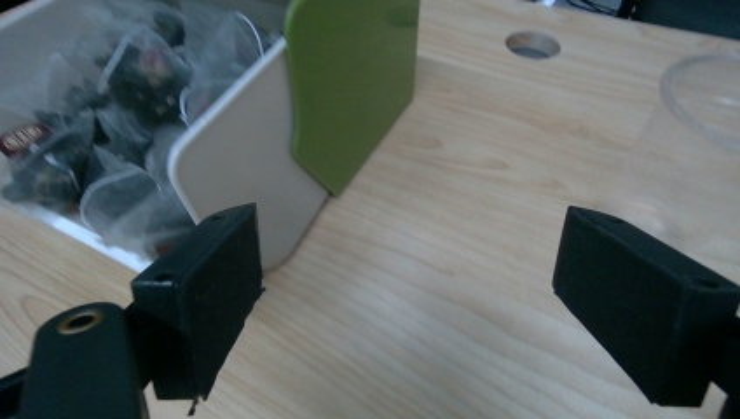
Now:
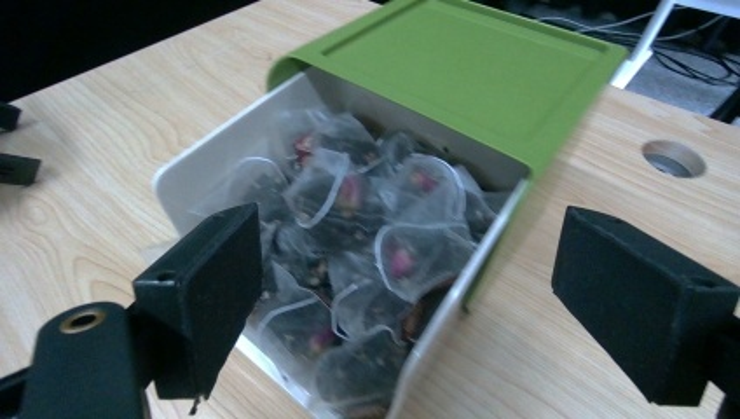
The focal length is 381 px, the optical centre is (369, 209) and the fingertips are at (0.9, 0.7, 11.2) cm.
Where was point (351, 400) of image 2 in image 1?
[160, 234]
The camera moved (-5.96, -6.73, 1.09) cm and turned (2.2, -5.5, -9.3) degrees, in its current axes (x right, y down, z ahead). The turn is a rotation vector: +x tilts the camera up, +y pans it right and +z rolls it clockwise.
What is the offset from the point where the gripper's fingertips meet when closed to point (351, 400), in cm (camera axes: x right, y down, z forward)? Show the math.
Same point in image 1: (160, 234)
Lens distortion: small
With the camera's turn undone = (160, 234) rotated by (-2.2, 5.5, 9.3) degrees = (203, 217)
Parallax in y = 217 - 400 = -183 px
Pixels from centre = 217 - 209 = 8 px
Depth = (focal length · move down - pixels from centre · move ahead) / parallax = (381 · (-6.73) - 8 · 1.09) / (-183) = (-2564.13 - 8.72) / (-183) = -2572.85 / (-183) = 14.1 cm
Right of the camera = (x - centre x) · depth / focal length = (351 - 369) · 14.1 / 381 = -0.7 cm
Down from the camera = (y - centre y) · depth / focal length = (400 - 209) · 14.1 / 381 = 7.1 cm
From the fingertips = (right, down, depth) - fingertips = (-0.7, 7.1, 14.1) - (0.9, 0.7, 11.2) = (-1.6, 6.4, 2.9) cm
Between the fingers? no
